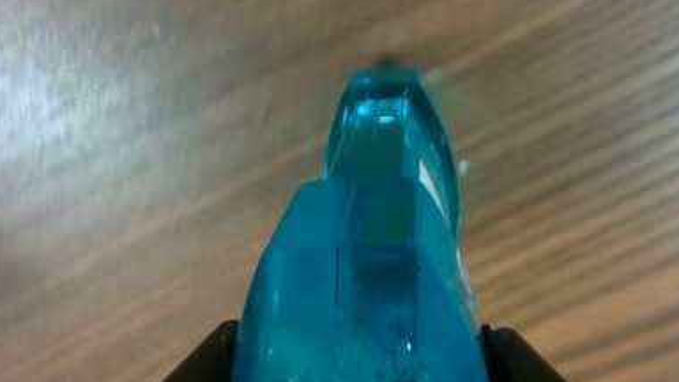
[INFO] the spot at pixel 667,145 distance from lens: 18.6 centimetres.
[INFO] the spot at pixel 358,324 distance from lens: 7.7 centimetres.
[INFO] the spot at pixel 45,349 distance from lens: 25.5 centimetres.
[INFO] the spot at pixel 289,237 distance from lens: 8.8 centimetres.
